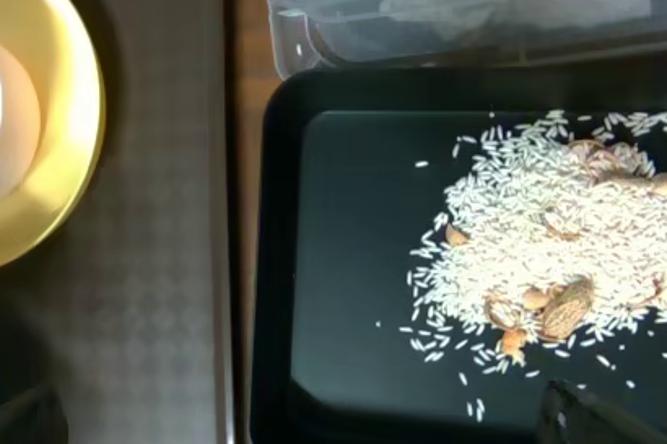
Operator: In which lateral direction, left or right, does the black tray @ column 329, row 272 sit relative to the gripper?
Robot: The answer is right.
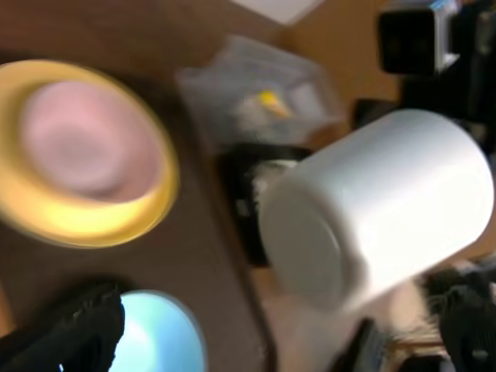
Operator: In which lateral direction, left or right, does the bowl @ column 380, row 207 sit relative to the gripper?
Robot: The answer is right.
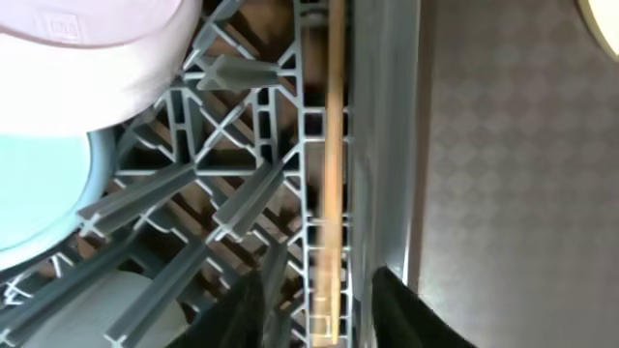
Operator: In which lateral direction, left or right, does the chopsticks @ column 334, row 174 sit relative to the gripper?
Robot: The answer is right.
